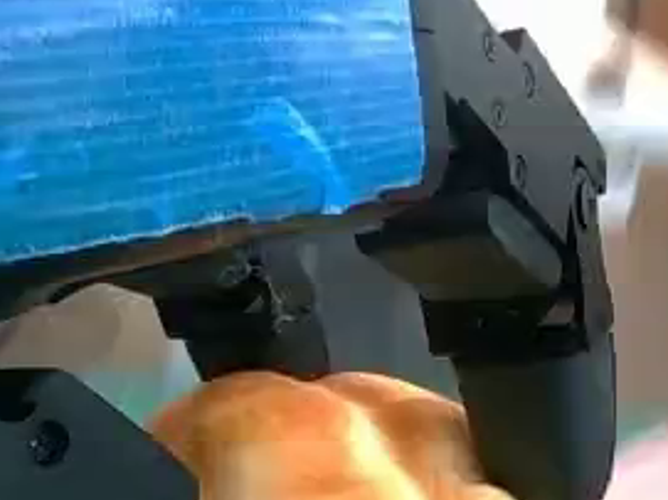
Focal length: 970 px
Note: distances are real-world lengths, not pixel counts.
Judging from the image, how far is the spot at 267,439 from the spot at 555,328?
40 mm

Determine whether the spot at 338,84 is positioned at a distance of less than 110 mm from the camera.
Yes

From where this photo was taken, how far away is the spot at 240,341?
144 mm

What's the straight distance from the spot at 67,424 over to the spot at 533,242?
60 mm

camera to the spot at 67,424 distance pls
84 mm

